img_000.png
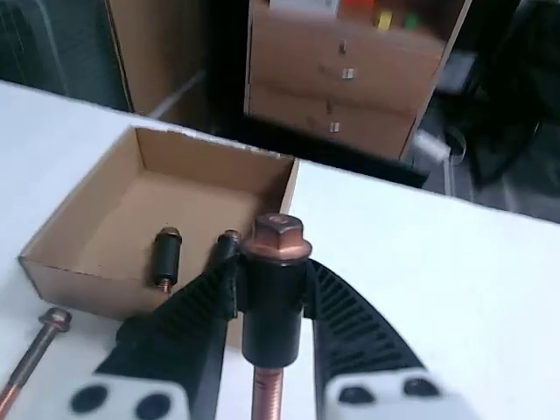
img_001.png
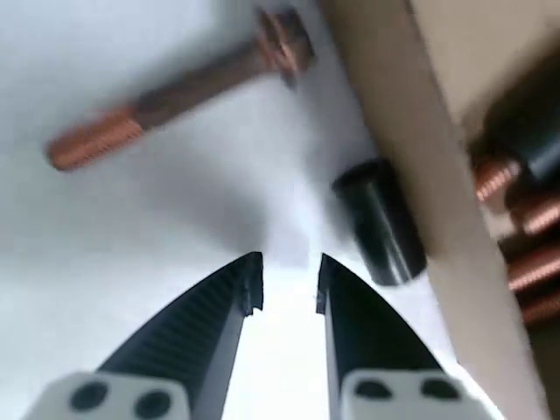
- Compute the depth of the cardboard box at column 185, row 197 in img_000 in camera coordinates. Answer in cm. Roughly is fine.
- 36 centimeters or so.
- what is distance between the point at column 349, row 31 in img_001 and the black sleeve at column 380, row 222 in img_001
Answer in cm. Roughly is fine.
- I get 5 centimeters.
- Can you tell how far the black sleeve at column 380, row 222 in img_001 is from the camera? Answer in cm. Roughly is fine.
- I'd say 11 centimeters.
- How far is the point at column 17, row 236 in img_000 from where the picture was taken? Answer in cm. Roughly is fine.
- Around 31 centimeters.
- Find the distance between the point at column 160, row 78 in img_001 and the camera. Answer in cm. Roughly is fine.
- Roughly 11 centimeters.
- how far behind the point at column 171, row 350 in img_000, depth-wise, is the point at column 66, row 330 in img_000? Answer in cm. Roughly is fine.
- Roughly 17 centimeters.
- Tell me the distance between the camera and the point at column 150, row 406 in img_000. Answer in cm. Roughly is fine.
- About 7 centimeters.
